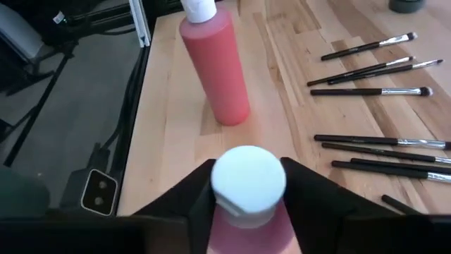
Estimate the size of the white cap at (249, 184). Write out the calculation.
Actual size ≈ 3.1 cm
Endpoints: (238, 147), (262, 225)
Size in the image = √((262 − 238)² + (225 − 147)²) = 82 px
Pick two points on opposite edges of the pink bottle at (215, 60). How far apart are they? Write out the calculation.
Actual size ≈ 4.6 cm
Endpoints: (194, 65), (238, 56)
Size in the image = √((238 − 194)² + (65 − 56)²) = 45 px
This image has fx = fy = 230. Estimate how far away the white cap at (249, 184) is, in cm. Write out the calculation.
Depth = focal length × actual size / size in the image = 230 × 3.1 / 82 = 8.7 cm
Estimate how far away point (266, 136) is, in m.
0.285
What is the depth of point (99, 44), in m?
0.533
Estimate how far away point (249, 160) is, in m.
0.088
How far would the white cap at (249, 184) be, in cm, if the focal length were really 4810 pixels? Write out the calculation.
Depth = focal length × actual size / size in the image = 4810 × 3.1 / 82 = 181.8 cm
